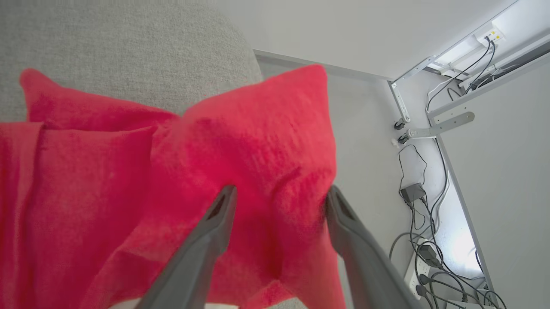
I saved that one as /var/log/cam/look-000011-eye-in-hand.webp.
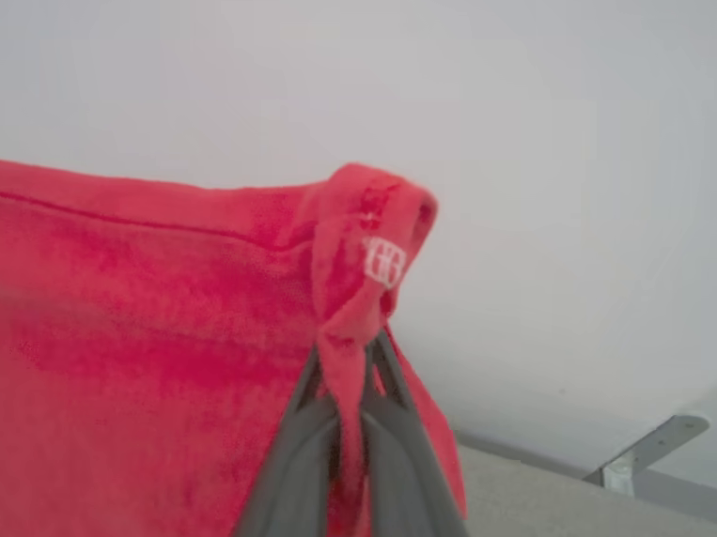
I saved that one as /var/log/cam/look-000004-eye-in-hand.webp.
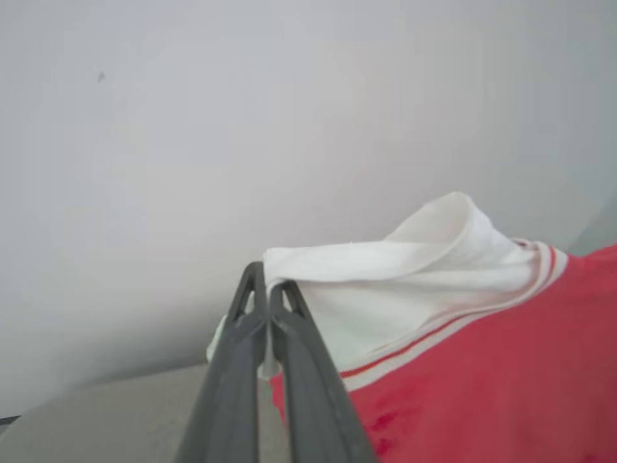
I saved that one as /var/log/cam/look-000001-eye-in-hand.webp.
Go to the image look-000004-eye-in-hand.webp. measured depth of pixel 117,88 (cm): 32.8
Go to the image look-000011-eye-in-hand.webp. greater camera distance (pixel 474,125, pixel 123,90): pixel 474,125
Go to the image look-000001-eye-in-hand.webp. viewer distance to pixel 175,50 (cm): 26.6
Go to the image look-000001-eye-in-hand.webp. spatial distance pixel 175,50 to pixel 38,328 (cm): 42.7
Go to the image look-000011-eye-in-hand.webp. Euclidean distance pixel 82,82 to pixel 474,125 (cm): 102.3
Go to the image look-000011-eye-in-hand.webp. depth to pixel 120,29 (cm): 23.0
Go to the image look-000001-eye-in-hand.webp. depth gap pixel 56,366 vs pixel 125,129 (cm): 18.4
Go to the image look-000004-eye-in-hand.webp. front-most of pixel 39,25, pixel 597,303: pixel 39,25
